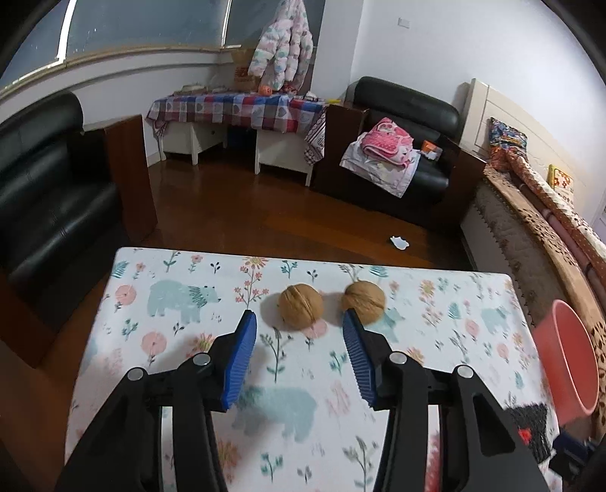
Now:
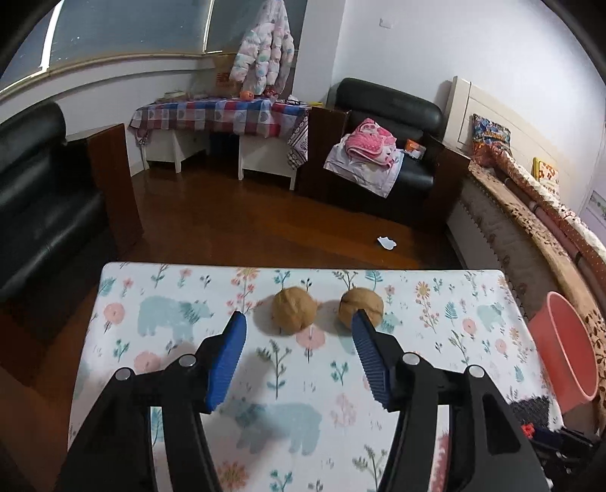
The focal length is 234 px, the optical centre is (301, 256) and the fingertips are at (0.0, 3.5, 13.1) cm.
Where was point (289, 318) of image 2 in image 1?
[295, 312]
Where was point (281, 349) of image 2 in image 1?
[283, 336]
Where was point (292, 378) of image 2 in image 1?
[291, 364]
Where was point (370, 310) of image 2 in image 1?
[373, 304]
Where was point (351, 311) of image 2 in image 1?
[352, 303]
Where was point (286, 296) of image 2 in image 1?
[294, 292]
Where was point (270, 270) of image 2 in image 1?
[278, 260]
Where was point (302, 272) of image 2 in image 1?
[309, 263]
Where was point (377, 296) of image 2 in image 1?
[380, 291]
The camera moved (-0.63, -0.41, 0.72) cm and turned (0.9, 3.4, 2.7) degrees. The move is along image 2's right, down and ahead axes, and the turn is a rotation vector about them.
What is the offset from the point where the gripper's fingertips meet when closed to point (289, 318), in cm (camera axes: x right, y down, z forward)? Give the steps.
In image 1: (295, 312)
Lens distortion: small
Corrected for the turn = (295, 312) rotated by (-0.9, -3.4, -2.7) degrees = (284, 317)
Shift in x = 284 - 289 = -5 px, too small to triangulate
Depth by eye: about 16.2 cm
Right of the camera = (x - centre x) * depth / focal length = (289 - 301) * 16.2 / 234 = -0.8 cm
Down from the camera = (y - centre y) * depth / focal length = (318 - 256) * 16.2 / 234 = 4.3 cm
From the fingertips = (right, down, depth) - fingertips = (-0.8, 4.3, 16.2) - (0.0, 3.5, 13.1) = (-0.8, 0.8, 3.1) cm
If I closed now, would that point be between the fingertips? no
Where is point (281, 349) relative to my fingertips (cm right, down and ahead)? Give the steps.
In image 1: (283, 336)
Lens distortion: small
Corrected for the turn = (283, 336) rotated by (-0.9, -3.4, -2.7) degrees = (273, 342)
Shift in x = 273 - 281 = -8 px, too small to triangulate
Depth by eye: about 16.6 cm
Right of the camera: about -1.5 cm
Down from the camera: about 7.0 cm
From the fingertips = (right, down, depth) - fingertips = (-1.5, 7.0, 16.6) - (0.0, 3.5, 13.1) = (-1.5, 3.5, 3.5) cm
If I closed now, would that point be between the fingertips? no
